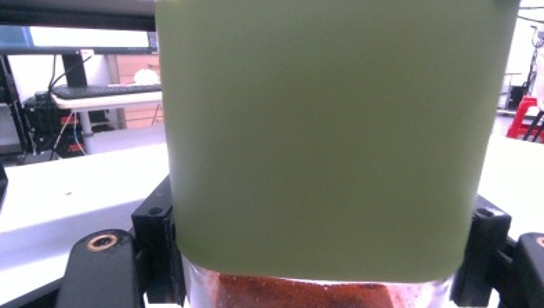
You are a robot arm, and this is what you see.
Quick one: depth of the spot at column 376, row 300? No need to be exact. around 5 centimetres
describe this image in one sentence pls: A black two-fingered gripper has a clear container with a green top and reddish-brown contents between its jaws, above a white surface with a desk and a red stool or chair in the background.
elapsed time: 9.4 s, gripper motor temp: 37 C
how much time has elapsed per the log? 9.4 s
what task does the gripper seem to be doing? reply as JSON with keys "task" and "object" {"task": "gripping or handling a container", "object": "clear container with a green top and reddish-brown contents"}
For the spot at column 64, row 118 and the spot at column 441, row 133, whose distance to the camera is larger? the spot at column 64, row 118
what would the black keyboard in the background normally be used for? It's normally used for typing into a computer.
Depth reading at the spot at column 6, row 131? No need to be exact. around 237 centimetres
Compute the depth of the lid near column 334, row 131 in camera coordinates. No need to be exact. around 4 centimetres
